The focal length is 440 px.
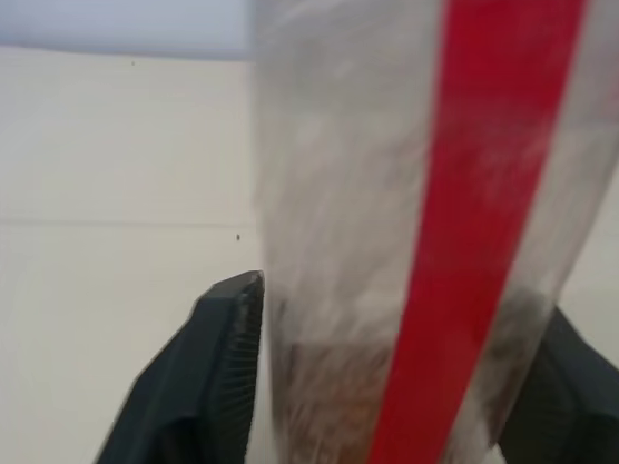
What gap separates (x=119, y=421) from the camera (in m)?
0.06

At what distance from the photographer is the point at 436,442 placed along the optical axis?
65 mm

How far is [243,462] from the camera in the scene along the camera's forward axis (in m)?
0.07

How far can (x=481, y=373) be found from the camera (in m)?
0.06

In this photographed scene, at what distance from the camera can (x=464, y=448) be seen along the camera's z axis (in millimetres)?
67

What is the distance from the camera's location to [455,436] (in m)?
0.07

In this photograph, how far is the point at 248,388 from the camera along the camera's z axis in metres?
0.07

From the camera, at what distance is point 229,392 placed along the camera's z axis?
0.07 m

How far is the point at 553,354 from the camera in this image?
0.06 metres

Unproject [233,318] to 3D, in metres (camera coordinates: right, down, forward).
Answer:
(-0.013, 0.015, 0.074)
